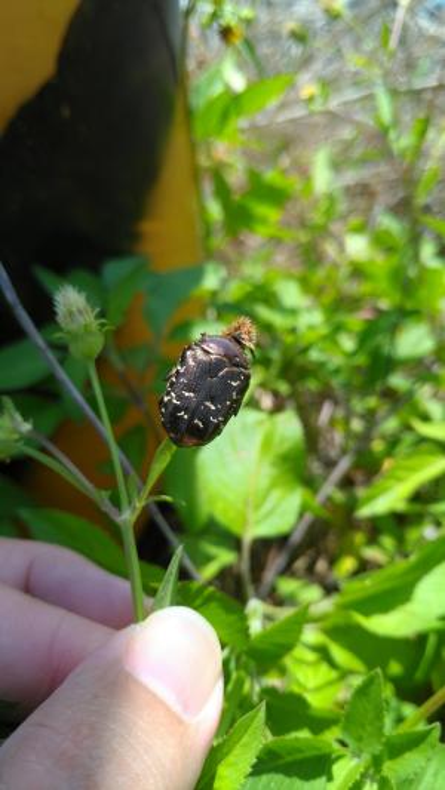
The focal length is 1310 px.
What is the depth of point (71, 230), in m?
0.252
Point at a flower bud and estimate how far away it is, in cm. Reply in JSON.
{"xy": [79, 323], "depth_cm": 15.9}
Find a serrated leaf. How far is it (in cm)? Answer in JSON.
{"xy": [249, 475], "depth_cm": 22.3}
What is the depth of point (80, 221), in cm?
25.2
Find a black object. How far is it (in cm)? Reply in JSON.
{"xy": [208, 386], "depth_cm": 14.4}
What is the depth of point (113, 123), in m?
0.249
